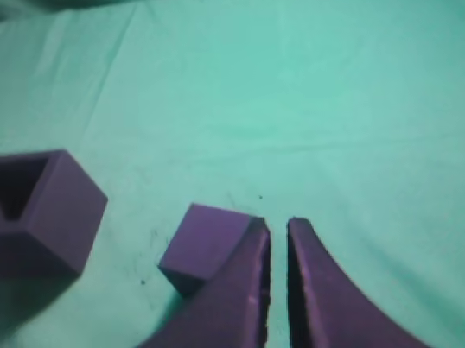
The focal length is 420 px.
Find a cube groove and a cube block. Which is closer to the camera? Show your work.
Cube groove: pixel (52, 210), depth ≈ 33.4 cm
Cube block: pixel (205, 243), depth ≈ 30.2 cm
Comparison: 30.2 < 33.4
Closer: cube block
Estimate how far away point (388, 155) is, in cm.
39.5
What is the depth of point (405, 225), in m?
0.34
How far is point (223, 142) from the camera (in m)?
0.44
